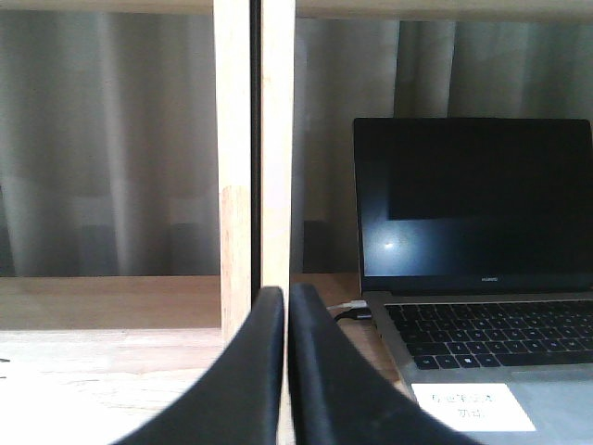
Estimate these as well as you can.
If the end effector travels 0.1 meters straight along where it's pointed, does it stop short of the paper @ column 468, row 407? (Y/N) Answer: Y.
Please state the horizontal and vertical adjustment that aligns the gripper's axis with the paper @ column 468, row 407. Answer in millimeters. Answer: 149 right / 215 down
